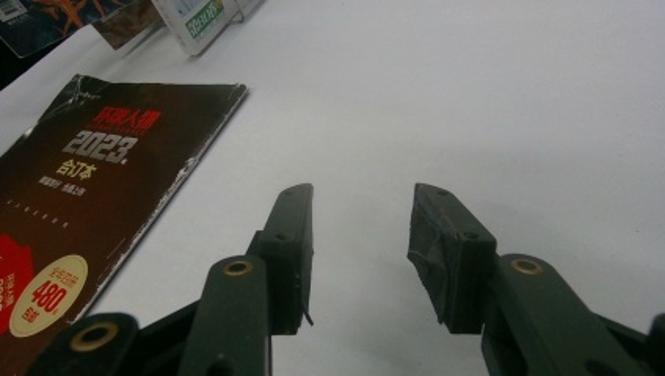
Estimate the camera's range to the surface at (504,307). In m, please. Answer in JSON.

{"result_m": 0.063}

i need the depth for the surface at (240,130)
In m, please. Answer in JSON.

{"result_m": 0.217}

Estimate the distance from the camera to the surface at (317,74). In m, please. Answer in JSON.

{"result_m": 0.228}

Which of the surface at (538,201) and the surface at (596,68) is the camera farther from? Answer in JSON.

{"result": "surface at (596,68)"}

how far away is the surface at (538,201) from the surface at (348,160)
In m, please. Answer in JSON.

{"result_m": 0.086}

